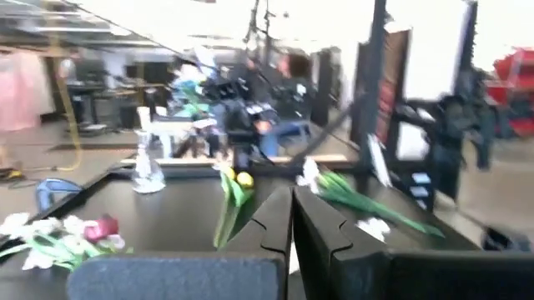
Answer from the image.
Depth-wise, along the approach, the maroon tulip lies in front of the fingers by twenty-four centimetres.
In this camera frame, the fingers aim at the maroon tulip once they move down.
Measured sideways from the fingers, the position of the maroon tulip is twenty-seven centimetres left.
